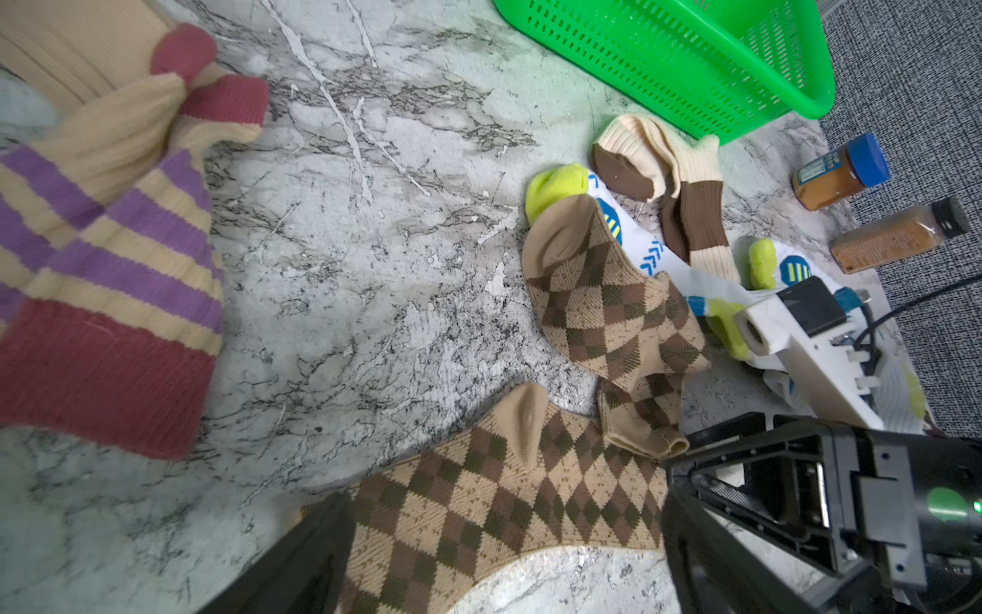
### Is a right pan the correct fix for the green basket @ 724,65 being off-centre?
Yes.

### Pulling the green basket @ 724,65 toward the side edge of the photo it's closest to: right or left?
Right.

